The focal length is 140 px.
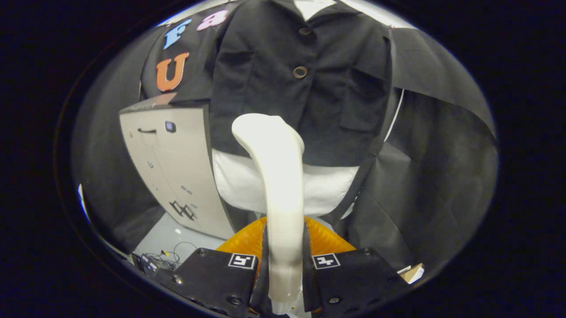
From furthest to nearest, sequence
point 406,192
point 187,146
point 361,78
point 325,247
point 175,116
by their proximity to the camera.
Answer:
point 406,192 > point 187,146 > point 175,116 > point 361,78 > point 325,247

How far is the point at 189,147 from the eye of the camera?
285 millimetres

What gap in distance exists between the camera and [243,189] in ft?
0.93

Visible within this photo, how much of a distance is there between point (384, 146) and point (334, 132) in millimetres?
729

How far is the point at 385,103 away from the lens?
0.654 feet

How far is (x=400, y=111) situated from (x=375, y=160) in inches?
15.70

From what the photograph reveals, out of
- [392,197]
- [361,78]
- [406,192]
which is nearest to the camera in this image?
[361,78]

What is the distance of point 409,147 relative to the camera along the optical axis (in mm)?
540

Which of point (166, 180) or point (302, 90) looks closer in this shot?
point (302, 90)

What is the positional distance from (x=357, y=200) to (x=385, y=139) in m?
0.52

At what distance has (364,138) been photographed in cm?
23.3

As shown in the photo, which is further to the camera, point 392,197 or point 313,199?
point 392,197

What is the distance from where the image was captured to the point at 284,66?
0.19 m

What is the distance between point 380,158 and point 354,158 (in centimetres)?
67.6

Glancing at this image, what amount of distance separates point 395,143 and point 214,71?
91.9 cm

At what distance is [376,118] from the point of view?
0.699 feet

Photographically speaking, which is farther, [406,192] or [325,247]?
[406,192]

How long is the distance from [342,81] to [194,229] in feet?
3.71

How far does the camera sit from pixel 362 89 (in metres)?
0.19

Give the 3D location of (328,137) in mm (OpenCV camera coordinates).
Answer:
(77, -42, 235)

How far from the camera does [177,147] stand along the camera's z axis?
28.7cm

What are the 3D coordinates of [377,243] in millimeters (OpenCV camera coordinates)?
(584, 603, 585)

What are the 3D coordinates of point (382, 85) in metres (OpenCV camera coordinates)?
(0.182, -0.158, 0.180)
